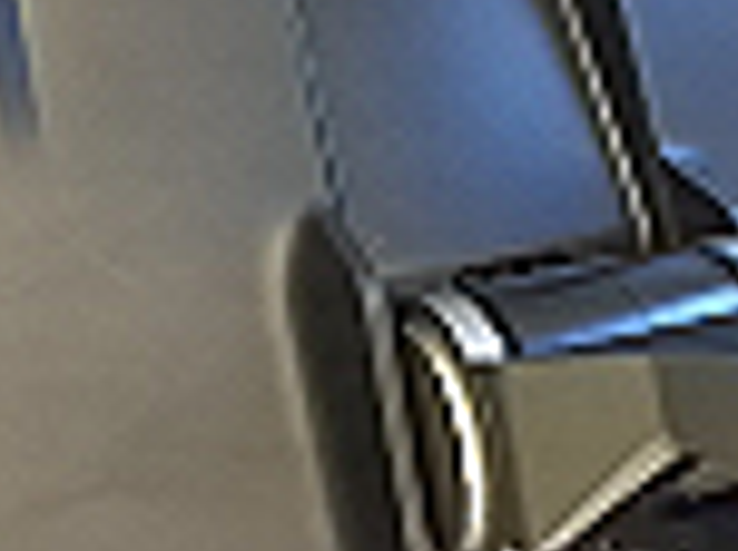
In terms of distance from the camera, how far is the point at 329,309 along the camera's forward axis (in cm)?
40.3

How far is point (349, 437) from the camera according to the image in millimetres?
402

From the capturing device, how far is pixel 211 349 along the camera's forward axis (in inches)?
16.00

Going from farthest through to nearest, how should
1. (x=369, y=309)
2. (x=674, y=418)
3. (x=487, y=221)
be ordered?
1. (x=487, y=221)
2. (x=369, y=309)
3. (x=674, y=418)

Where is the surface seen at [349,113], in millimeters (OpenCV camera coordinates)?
(-10, -87, 481)

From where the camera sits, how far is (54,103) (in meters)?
0.413

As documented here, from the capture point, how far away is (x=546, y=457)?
1.049 ft

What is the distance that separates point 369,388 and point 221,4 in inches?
7.82

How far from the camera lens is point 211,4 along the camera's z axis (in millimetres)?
439

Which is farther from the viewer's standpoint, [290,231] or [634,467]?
[290,231]

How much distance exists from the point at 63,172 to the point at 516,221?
232 mm

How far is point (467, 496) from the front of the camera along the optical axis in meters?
0.358

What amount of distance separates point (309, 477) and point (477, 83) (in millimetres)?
244

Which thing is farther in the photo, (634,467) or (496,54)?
(496,54)

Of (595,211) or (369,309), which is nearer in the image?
(369,309)

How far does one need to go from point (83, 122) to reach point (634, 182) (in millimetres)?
300

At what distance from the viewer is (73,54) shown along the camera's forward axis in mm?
419

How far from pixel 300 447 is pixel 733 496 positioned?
18.8 centimetres

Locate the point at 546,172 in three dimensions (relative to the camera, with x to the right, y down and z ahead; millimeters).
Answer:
(102, -59, 507)

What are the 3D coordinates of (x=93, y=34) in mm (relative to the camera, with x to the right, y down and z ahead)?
(-124, -110, 422)

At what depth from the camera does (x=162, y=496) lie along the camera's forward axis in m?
0.392

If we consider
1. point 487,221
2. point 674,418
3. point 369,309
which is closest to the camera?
point 674,418

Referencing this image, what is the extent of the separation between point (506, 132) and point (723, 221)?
13.2 centimetres
